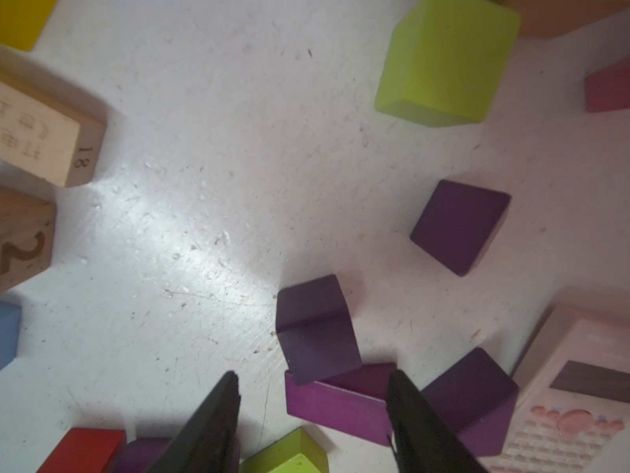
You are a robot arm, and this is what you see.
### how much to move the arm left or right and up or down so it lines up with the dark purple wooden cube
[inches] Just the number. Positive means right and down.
[0.0, -0.4]

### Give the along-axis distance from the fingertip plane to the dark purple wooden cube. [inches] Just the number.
0.7

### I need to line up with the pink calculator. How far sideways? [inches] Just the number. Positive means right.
6.4

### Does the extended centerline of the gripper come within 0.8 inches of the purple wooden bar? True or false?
false

